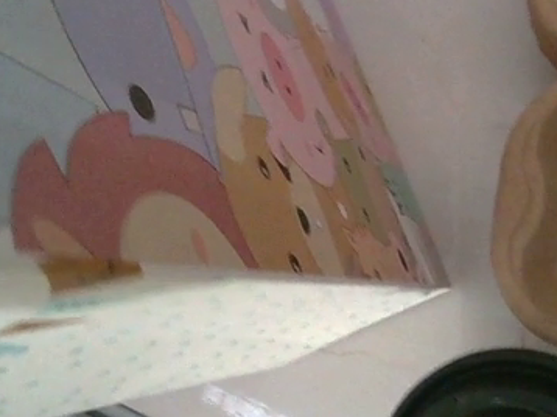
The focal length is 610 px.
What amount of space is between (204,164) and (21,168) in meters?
0.041

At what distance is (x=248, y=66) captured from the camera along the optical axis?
0.500 feet

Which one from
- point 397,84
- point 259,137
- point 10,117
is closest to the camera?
point 10,117

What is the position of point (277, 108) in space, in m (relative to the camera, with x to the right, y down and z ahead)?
(0.000, -0.026, 0.160)

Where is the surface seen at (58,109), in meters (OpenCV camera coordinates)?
(-0.027, -0.012, 0.081)

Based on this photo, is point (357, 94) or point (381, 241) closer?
point (381, 241)

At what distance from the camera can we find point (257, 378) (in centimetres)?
33.9

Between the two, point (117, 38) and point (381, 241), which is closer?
point (117, 38)

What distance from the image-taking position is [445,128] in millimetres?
312

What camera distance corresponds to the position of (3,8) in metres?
0.080

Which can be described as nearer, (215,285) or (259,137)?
(215,285)

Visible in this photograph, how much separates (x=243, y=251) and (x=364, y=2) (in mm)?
266

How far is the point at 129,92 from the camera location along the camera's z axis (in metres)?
0.097

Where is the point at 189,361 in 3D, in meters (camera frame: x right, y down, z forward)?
(-0.026, 0.046, 0.185)

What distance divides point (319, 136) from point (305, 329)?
6.8 cm

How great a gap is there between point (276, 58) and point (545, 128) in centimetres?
11.4

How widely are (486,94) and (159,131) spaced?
0.245m

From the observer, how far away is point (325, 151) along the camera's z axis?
18.7 cm

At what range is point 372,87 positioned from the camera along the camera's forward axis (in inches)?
13.03

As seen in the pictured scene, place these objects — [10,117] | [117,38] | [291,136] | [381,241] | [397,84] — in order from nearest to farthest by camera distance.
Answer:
[10,117] → [117,38] → [291,136] → [381,241] → [397,84]

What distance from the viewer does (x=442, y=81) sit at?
316 mm

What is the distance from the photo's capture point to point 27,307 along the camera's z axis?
86mm

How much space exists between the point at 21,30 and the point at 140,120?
2.1 centimetres
